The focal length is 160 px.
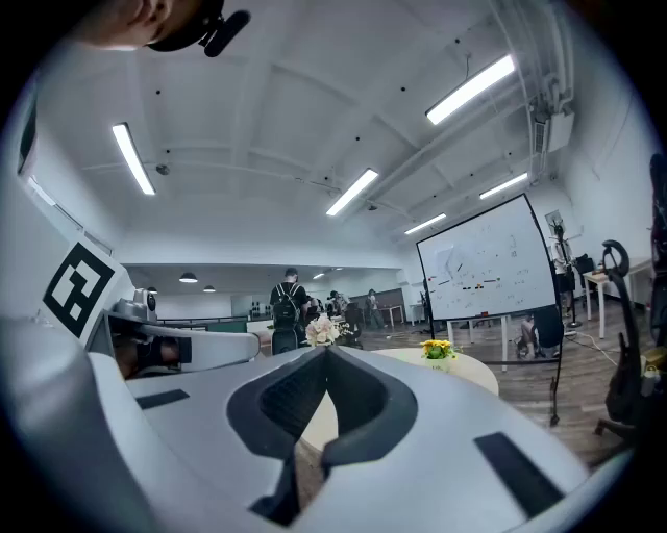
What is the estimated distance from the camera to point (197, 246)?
7.974 ft

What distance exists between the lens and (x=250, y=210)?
3.14 meters

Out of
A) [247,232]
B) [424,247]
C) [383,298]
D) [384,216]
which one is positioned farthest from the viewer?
[383,298]

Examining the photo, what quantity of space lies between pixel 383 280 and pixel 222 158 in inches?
220.82

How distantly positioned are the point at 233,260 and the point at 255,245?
0.55 metres

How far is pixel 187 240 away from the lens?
2343mm

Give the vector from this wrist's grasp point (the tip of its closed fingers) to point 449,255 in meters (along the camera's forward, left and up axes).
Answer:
(1.187, -1.148, 0.177)

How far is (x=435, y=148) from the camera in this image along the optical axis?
198.6 centimetres

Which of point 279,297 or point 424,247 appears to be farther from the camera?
point 279,297

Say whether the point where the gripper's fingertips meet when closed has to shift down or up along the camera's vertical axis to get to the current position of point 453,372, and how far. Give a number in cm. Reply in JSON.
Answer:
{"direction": "down", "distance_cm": 43.6}

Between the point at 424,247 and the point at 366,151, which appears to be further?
the point at 366,151

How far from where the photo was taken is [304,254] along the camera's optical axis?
355.4 centimetres

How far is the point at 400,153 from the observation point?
2325mm

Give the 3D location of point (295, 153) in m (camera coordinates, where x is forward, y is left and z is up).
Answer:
(2.275, 0.591, 1.944)

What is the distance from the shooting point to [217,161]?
2.05 meters

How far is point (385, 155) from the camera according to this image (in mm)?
2382

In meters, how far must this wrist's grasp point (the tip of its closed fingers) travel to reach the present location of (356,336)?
3.65

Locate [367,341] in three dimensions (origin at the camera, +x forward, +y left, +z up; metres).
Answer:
(3.791, -0.952, -1.903)

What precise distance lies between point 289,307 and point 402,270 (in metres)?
4.54

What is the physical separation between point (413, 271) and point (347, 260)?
8.085 feet

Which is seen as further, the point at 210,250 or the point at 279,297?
the point at 210,250

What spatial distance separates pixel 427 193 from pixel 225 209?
15.171ft

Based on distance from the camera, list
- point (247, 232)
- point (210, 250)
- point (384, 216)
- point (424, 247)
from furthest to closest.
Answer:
point (384, 216), point (247, 232), point (210, 250), point (424, 247)

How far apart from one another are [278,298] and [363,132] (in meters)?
2.78

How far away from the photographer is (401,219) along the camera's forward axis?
13.795 feet

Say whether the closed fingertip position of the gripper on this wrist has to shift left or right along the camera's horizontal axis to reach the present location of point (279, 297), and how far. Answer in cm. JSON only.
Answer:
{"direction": "left", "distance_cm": 65.2}

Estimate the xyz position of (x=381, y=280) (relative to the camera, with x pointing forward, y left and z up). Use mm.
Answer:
(5534, -1865, -440)
